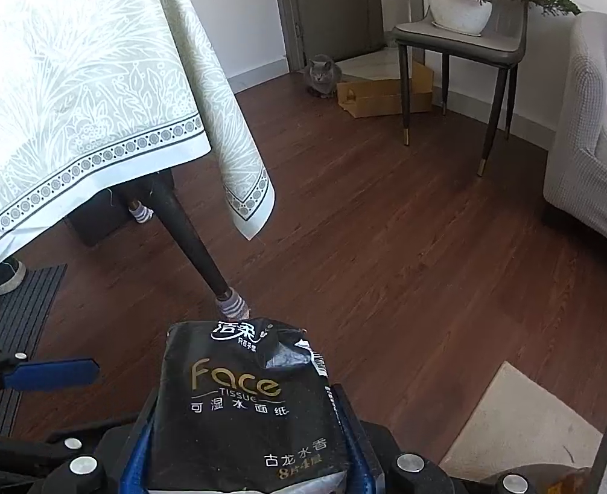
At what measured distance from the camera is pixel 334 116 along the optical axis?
4.962 ft

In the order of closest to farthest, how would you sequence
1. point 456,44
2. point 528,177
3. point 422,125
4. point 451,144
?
point 456,44 → point 528,177 → point 451,144 → point 422,125

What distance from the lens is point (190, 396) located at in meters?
0.094

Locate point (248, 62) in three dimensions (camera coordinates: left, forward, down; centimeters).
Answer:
(26.6, 188.0, -104.0)

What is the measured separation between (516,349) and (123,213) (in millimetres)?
1117

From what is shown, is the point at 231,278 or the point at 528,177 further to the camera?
the point at 528,177

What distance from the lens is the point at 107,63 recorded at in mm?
308

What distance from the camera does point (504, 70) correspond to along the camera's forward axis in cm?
89.8

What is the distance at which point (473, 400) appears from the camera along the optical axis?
23.66 inches

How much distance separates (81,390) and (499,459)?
0.853 m

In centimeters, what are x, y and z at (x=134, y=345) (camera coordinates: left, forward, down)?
(37.3, 73.8, 21.3)

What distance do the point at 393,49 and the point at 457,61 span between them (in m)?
1.256

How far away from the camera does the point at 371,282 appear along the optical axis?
2.710 feet

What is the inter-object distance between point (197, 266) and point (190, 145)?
29.9 centimetres

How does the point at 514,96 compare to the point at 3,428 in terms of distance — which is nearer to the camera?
the point at 3,428

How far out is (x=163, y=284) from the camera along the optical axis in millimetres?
870

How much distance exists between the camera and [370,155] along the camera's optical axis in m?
1.245

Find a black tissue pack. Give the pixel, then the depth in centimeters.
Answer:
[241, 415], 9.1 centimeters
